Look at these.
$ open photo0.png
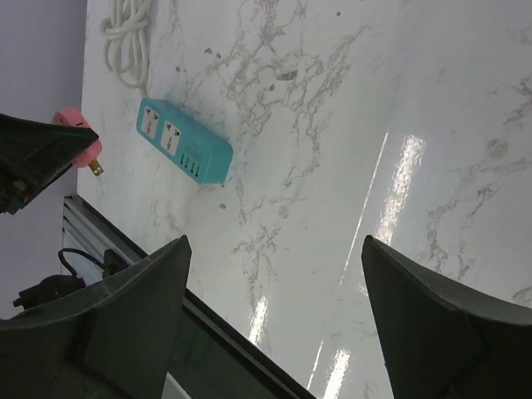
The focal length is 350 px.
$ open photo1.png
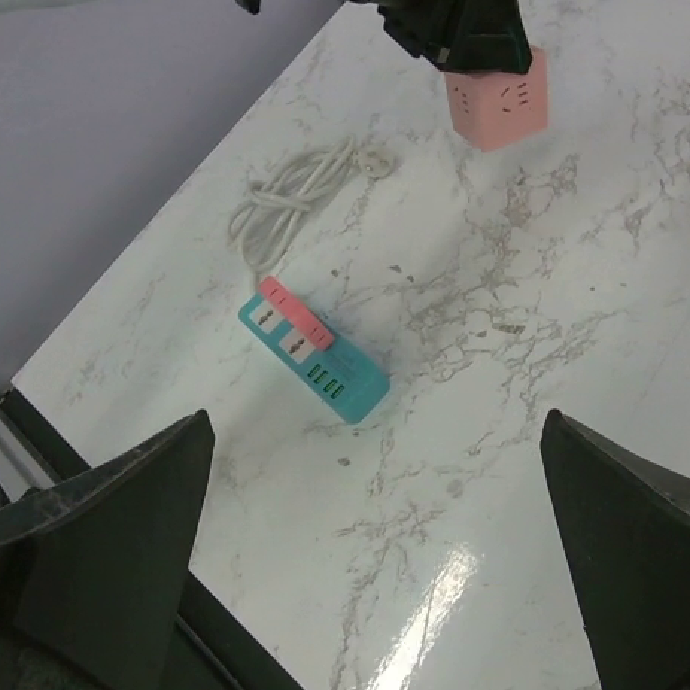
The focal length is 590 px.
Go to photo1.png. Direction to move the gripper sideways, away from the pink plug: left.
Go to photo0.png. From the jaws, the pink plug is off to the left as seen in the photo.
